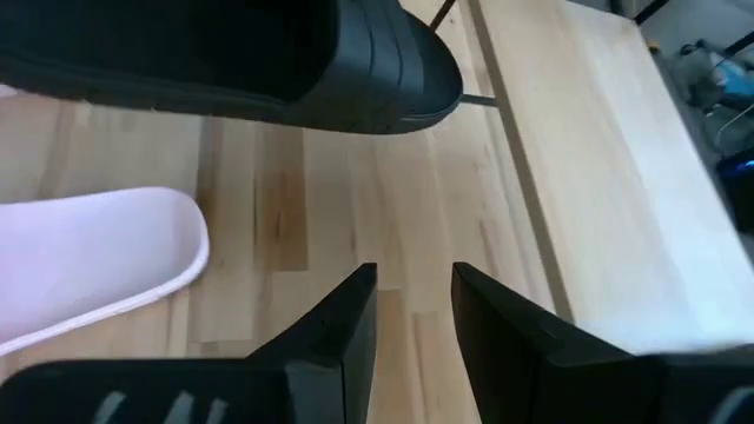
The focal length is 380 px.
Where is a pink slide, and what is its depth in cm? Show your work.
Location: (103, 251)
Edges: (91, 195), (106, 316)
Size in the image = √((106 - 91)² + (316 - 195)²) = 122 px
Physical size ≈ 8.0 cm
Depth = focal length · physical size / size in the image = 380 · 8.0 / 122 = 24.9 cm
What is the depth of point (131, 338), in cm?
25.2
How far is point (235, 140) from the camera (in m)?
0.332
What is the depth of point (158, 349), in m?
0.255
